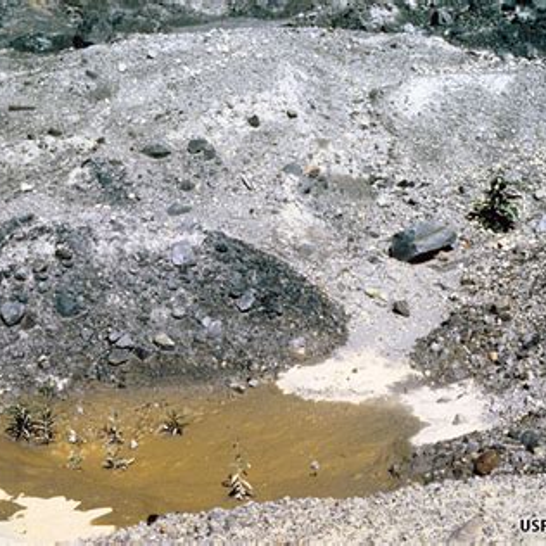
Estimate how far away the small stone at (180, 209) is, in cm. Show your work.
Endpoints: (166, 211), (191, 206)
Real size ≈ 35.7 cm
Size in the image = √((191 − 166)² + (211 − 206)²) = 25 px
Focal length ≈ 1080 px
Distance from the camera = focal length × real size ÷ size in the image = 1080 × 35.7 ÷ 25 = 1542.2 cm
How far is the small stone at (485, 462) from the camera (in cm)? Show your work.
Endpoints: (474, 474), (498, 450)
Real size ≈ 34.0 cm
Size in the image = √((498 − 474)² + (474 − 450)²) = 34 px
Distance from the camera = focal length × real size ÷ size in the image = 1080 × 34.0 ÷ 34 = 1080.0 cm
